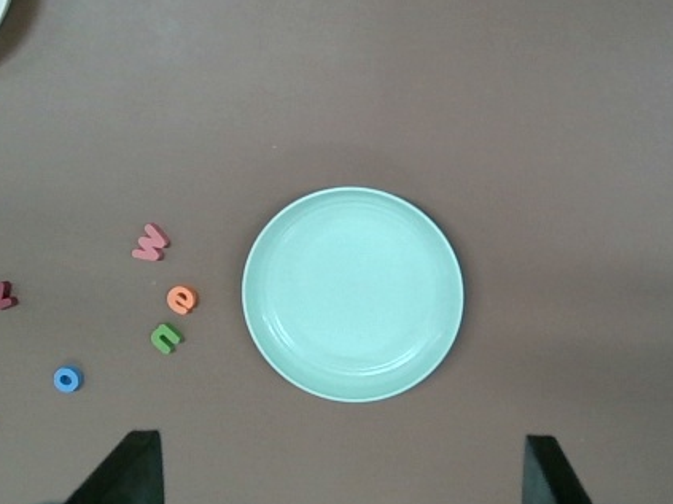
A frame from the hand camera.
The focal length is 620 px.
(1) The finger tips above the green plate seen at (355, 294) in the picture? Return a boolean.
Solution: False
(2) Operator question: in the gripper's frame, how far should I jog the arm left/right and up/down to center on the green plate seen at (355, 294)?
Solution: 1.6 cm left, 5.2 cm down
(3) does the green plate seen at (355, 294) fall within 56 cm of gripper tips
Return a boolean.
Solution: True
